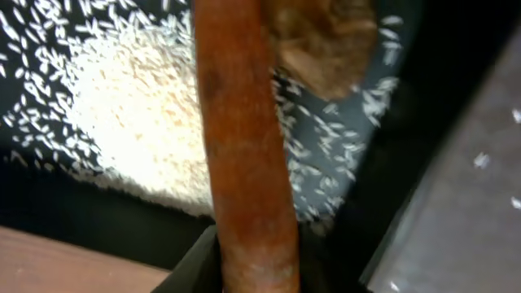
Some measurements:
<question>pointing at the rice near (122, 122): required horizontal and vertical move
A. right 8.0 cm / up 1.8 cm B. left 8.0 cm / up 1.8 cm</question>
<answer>B.</answer>
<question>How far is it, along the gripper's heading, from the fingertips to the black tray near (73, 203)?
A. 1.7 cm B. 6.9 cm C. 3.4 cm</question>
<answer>B.</answer>
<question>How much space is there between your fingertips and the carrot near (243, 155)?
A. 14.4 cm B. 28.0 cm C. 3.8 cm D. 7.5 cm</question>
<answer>C.</answer>
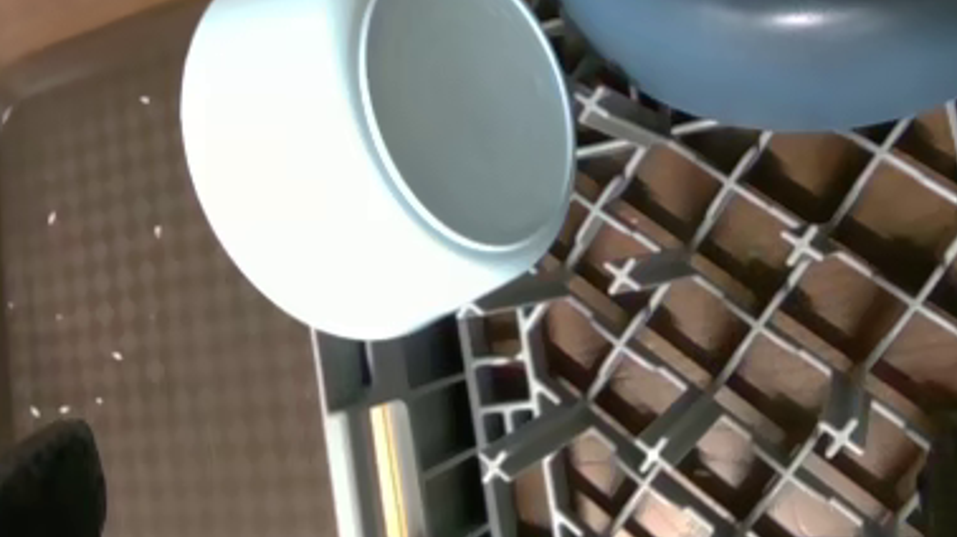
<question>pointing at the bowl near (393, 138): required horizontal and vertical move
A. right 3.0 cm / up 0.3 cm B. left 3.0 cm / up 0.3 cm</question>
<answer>B.</answer>
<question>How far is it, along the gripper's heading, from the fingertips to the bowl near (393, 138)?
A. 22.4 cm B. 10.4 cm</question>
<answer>B.</answer>
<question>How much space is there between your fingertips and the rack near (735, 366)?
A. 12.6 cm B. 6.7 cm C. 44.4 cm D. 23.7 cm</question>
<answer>D.</answer>
